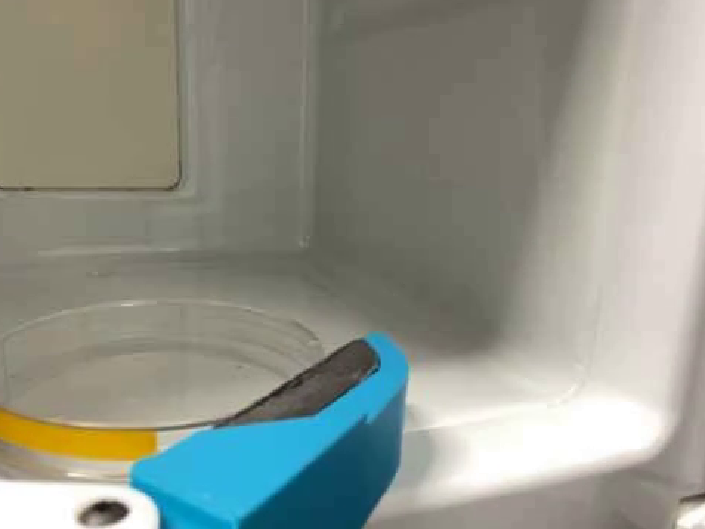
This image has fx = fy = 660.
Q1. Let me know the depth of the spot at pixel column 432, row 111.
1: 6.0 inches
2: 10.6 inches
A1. 2

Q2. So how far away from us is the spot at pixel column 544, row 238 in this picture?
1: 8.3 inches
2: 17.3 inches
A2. 1

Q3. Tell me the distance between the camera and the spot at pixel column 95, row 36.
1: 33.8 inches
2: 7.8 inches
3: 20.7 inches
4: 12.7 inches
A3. 4

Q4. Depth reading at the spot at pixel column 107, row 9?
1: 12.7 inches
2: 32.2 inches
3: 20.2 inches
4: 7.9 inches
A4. 1

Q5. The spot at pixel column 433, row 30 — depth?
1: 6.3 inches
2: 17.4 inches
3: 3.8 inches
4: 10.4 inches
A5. 4

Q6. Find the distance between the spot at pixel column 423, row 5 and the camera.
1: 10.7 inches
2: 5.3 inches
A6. 1

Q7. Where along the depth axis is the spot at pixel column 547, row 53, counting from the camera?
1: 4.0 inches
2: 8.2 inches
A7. 2

